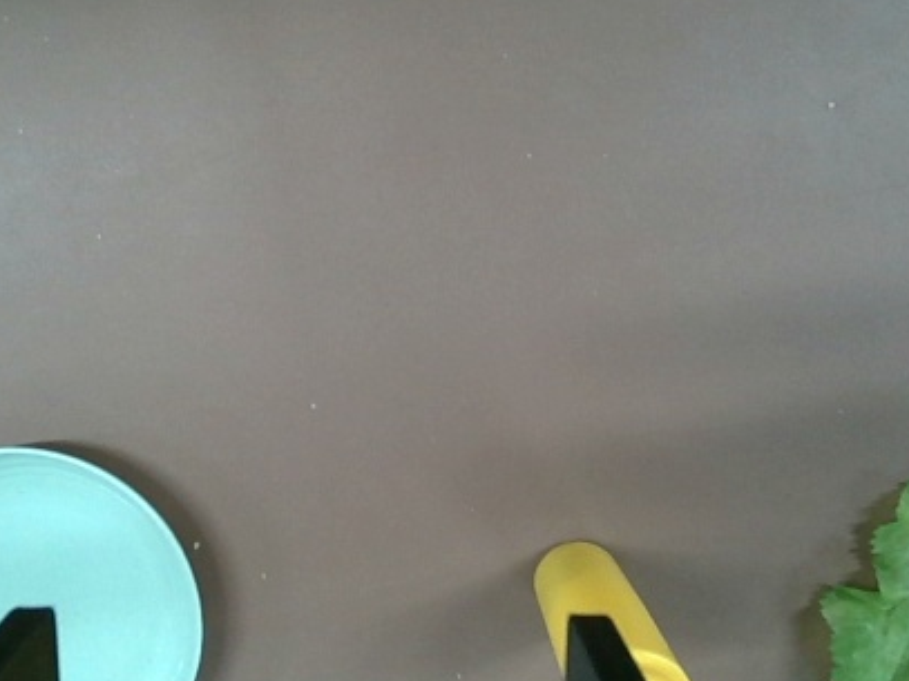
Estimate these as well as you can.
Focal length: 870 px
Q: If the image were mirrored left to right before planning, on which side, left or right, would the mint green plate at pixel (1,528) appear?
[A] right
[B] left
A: A
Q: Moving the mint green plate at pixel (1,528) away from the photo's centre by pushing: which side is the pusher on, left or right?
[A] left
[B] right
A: B
